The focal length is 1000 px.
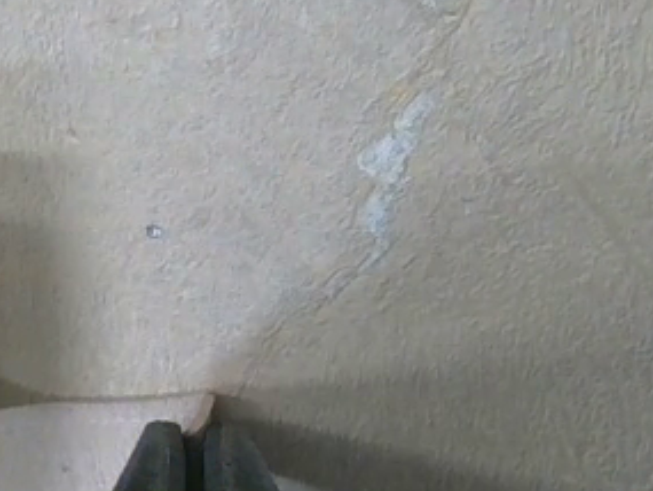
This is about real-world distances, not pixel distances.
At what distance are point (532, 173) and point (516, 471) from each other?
0.04 meters

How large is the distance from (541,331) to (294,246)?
3.5cm

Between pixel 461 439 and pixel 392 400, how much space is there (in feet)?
0.04

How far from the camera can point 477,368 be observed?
13.5 cm

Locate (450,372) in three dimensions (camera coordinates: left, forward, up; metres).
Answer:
(-0.016, 0.137, -0.017)

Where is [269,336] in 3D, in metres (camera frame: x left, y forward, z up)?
(0.009, 0.144, -0.013)

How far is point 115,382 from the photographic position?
0.15 metres

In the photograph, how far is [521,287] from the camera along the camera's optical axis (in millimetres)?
131

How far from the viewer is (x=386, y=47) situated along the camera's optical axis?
12.8 cm

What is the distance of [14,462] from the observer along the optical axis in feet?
0.54

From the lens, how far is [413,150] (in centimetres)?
13.0

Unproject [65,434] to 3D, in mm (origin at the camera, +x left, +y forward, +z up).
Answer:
(43, 159, -31)

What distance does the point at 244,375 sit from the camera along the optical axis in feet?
0.48

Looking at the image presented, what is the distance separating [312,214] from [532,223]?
0.094 feet

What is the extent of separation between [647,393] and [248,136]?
61mm

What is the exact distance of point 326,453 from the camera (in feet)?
0.48

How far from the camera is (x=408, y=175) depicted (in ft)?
0.43
